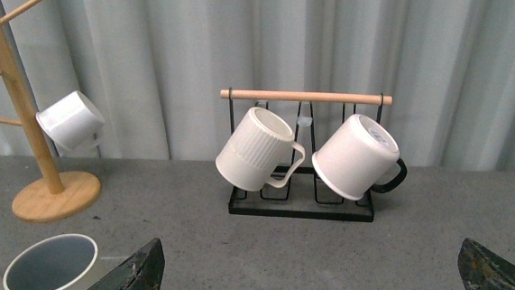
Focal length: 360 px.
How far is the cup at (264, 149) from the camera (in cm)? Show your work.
Actual size ≈ 11.5 cm
Edges: (238, 187), (285, 122)
Size in pixels = √((285 - 238)² + (187 - 122)²) = 80 px
Distance = focal length · actual size / size in pixels = 360 · 11.5 / 80 = 51.8 cm
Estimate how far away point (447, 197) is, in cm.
60.2
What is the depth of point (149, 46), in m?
0.604
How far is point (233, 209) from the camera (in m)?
0.563
